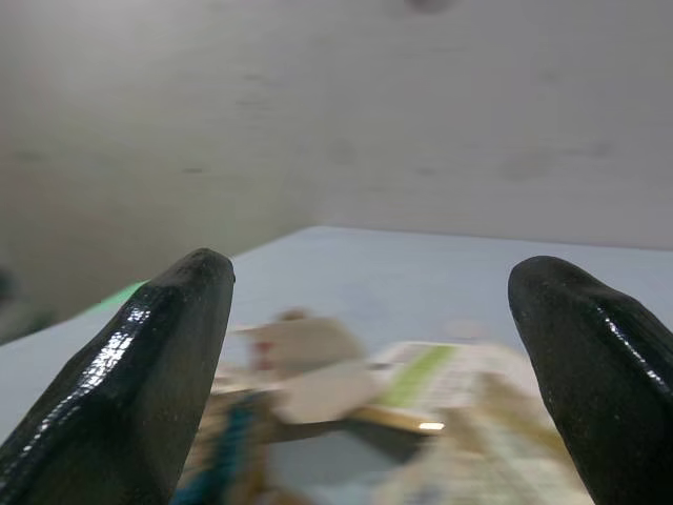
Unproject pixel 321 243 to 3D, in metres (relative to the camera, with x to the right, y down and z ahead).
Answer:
(-0.026, -0.006, 0.788)

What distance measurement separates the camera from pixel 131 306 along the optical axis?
0.07 m

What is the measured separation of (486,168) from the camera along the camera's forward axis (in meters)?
0.81

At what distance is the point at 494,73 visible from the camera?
79.5 centimetres

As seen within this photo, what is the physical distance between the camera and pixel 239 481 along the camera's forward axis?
0.17 metres

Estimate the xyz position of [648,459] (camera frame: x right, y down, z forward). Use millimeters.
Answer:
(44, 30, 60)

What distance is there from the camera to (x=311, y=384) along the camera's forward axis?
28.7 centimetres

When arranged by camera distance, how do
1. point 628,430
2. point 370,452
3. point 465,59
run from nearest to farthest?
point 628,430, point 370,452, point 465,59

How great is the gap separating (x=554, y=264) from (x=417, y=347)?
262mm

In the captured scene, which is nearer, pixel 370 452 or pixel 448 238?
pixel 370 452

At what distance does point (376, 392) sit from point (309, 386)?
0.04 metres

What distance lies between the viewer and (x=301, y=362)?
0.963 ft

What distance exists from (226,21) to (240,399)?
89.1cm

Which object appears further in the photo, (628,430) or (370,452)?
(370,452)

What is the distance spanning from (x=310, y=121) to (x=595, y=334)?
86.9 centimetres

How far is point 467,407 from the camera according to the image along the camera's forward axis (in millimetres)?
207

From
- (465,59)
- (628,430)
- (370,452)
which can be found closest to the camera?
(628,430)

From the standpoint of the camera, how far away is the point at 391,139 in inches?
32.98

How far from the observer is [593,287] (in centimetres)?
7.7

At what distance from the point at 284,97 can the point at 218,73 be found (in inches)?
7.13

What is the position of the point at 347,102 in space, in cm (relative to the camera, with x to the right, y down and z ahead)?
(2.4, -28.7, 85.0)

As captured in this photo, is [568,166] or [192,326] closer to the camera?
[192,326]

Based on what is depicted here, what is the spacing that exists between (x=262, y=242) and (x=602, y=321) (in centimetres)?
98.2
